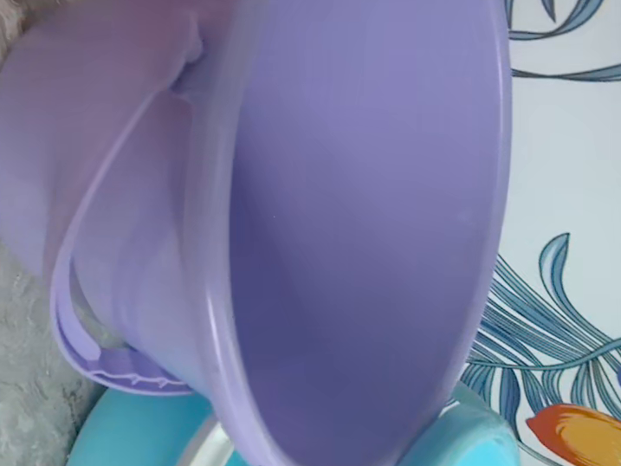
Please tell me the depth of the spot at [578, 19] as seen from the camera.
Approximately 0.328 m.

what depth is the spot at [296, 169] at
Approximately 0.308 m.

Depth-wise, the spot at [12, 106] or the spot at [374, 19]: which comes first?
The spot at [12, 106].

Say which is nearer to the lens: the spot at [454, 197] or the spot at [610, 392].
The spot at [454, 197].

